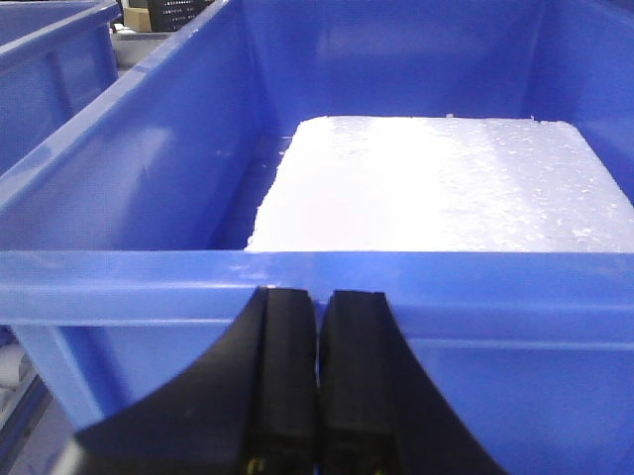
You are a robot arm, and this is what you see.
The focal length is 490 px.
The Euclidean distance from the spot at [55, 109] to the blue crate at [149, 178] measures 24.6 cm.
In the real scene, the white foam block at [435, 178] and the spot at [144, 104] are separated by 20.4 cm, point to point.
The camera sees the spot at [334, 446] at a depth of 7.4 cm.
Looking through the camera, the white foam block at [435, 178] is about 35.5 cm away.
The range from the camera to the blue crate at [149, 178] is 27.9 cm.
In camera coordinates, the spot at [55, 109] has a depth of 46.2 cm.
